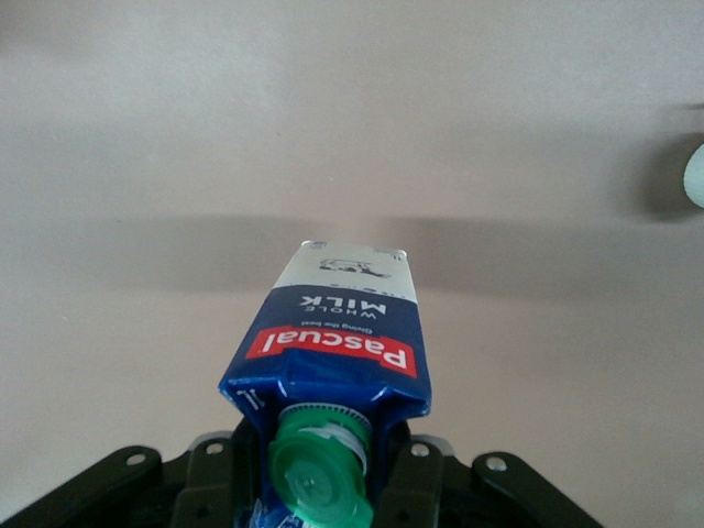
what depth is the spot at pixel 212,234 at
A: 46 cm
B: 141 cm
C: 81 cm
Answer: A: 46 cm
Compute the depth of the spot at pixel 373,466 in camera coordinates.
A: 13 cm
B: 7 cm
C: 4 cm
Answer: A: 13 cm
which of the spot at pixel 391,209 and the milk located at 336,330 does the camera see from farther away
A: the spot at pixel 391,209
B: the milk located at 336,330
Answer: A: the spot at pixel 391,209
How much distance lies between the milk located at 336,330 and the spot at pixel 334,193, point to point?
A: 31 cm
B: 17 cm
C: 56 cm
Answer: A: 31 cm
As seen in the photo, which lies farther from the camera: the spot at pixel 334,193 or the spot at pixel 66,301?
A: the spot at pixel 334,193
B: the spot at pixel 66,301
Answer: B: the spot at pixel 66,301
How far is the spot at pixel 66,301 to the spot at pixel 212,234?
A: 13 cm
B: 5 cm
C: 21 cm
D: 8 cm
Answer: C: 21 cm
